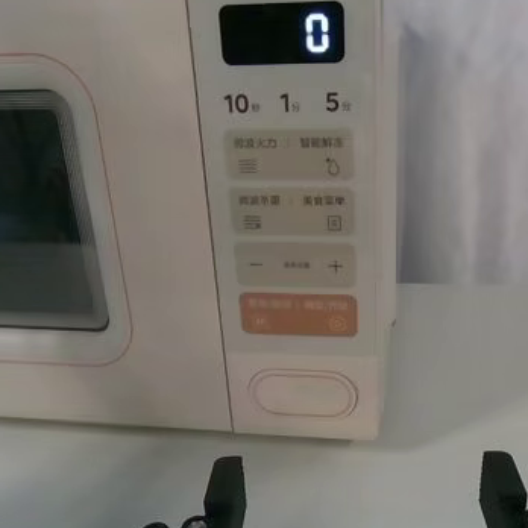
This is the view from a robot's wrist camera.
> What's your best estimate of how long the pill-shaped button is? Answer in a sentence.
The actual length of the pill-shaped button is close to 5.7 cm.
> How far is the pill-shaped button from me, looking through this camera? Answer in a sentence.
From the lens, the pill-shaped button is about 31.5 cm away.
